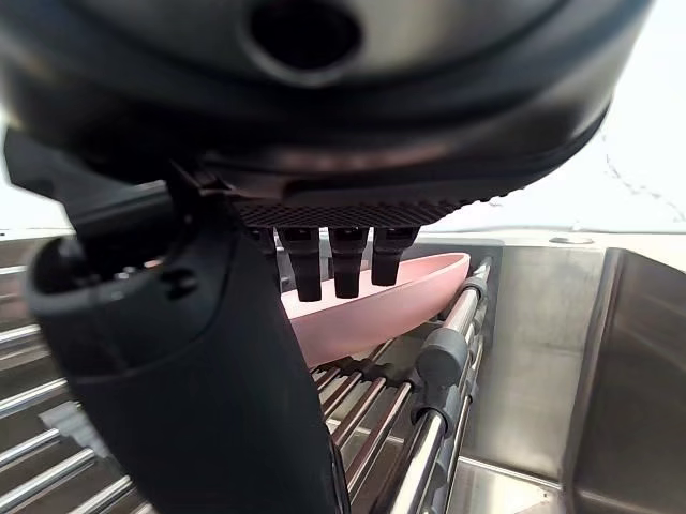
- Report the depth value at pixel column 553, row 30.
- 0.040 metres
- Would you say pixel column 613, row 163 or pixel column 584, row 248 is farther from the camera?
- pixel column 613, row 163
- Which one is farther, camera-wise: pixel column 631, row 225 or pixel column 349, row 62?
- pixel column 631, row 225
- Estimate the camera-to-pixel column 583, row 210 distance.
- 0.356 metres
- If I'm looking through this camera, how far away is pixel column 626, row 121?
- 0.321 metres
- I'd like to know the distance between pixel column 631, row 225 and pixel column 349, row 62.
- 0.422 metres
